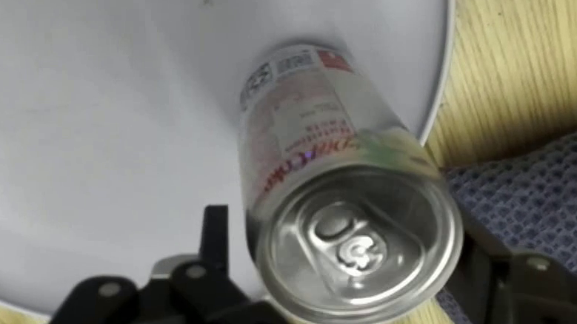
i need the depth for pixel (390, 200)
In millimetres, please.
138 millimetres

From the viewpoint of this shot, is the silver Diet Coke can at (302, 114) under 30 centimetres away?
yes

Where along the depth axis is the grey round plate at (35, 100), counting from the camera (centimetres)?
22.1 centimetres

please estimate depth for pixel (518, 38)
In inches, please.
9.4 inches

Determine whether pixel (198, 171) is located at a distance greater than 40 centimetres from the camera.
no

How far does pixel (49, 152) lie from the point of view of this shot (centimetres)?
23.1 centimetres

